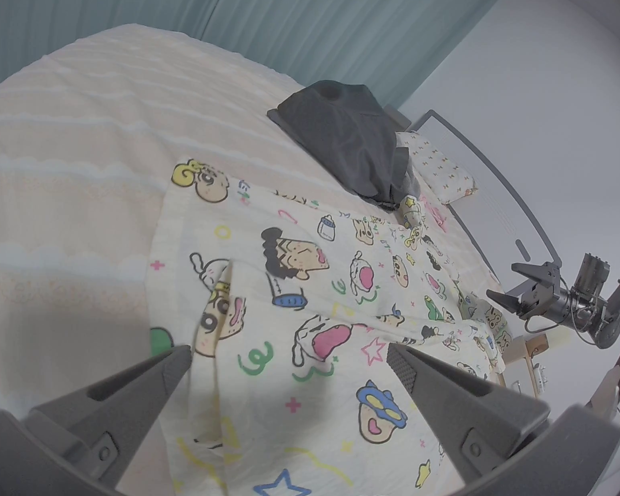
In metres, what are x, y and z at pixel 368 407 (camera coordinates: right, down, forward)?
(0.040, 0.102, 0.112)

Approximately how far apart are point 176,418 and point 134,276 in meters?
0.077

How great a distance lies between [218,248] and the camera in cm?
13.3

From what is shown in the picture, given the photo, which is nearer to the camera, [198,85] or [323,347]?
[323,347]

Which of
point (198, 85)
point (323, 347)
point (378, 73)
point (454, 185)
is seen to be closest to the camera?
point (323, 347)

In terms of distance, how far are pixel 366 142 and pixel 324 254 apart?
235mm

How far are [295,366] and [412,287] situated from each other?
9.08 inches

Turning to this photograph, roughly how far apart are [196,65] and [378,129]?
0.430m

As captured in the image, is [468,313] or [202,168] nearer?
[202,168]

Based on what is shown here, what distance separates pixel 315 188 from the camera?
0.889 feet

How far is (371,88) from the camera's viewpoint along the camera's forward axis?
1.445 metres

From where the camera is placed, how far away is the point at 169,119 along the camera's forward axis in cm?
17.9

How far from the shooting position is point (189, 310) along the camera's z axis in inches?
3.90

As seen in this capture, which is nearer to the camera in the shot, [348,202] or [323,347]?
[323,347]

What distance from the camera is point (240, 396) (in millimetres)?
85

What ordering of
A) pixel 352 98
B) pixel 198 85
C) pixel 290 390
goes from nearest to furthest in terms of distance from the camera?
pixel 290 390 < pixel 198 85 < pixel 352 98

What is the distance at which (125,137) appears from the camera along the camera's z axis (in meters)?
0.130

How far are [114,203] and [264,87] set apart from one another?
523mm

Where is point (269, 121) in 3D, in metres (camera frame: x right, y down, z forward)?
(-0.068, -0.228, 0.333)

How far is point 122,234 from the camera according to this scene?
0.314ft

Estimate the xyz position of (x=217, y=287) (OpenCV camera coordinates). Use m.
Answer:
(-0.055, 0.024, 0.116)

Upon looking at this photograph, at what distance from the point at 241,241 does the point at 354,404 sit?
134mm

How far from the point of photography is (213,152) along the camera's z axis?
7.50 inches
